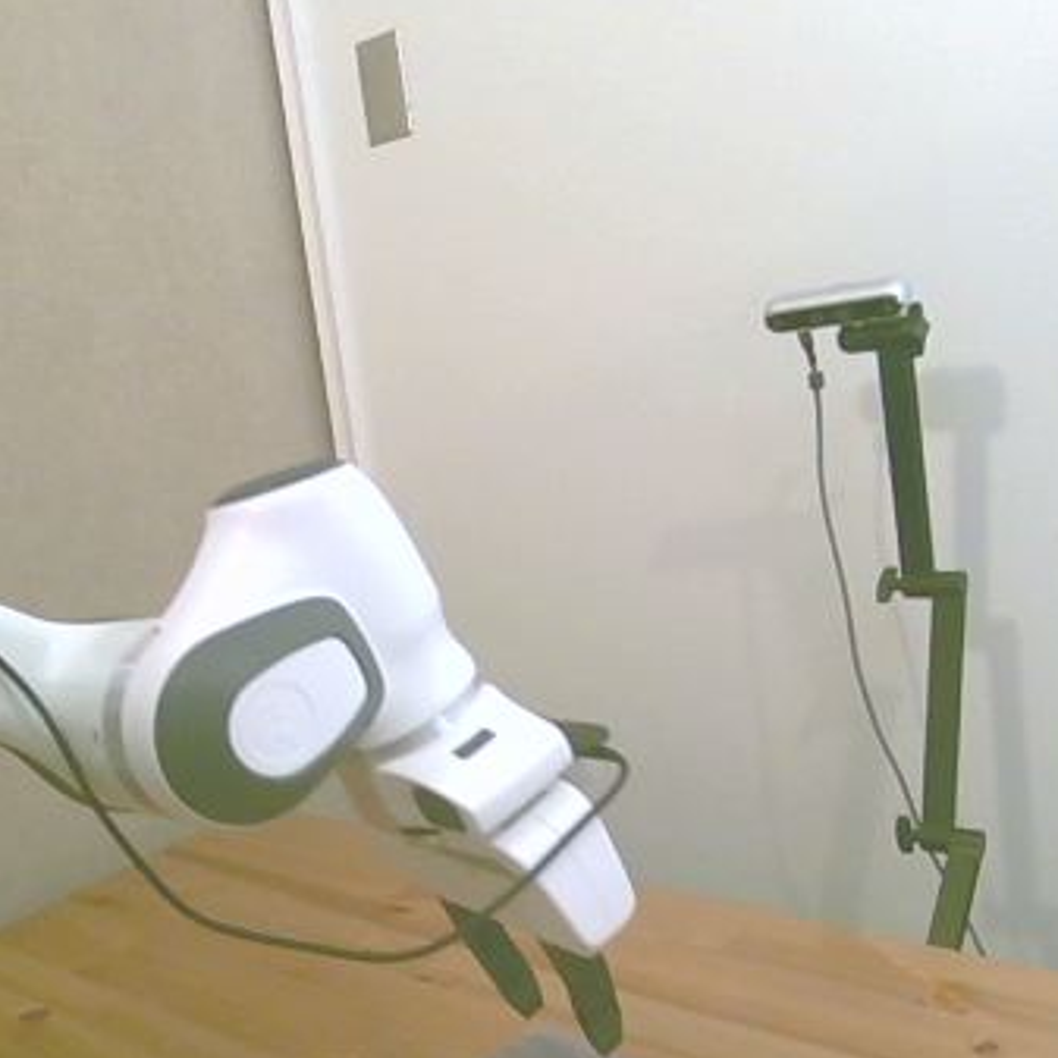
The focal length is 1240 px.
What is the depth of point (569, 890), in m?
0.567
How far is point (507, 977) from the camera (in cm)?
71.3
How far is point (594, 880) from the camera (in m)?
0.574
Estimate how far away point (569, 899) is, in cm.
56.8
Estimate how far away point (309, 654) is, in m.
0.527
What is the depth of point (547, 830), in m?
0.566
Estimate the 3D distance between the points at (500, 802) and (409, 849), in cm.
14.0
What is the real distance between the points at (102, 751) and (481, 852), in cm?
19.0
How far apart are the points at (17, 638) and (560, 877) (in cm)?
27.4
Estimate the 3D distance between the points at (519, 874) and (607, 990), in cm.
11.1
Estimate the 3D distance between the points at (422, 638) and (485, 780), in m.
0.075
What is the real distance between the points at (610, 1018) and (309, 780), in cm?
23.9
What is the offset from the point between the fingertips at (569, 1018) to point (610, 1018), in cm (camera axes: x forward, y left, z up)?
-3.6, -1.8, 1.0
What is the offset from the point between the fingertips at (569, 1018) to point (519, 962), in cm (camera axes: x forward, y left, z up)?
1.7, 2.7, 2.8
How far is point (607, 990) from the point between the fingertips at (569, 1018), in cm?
5.3
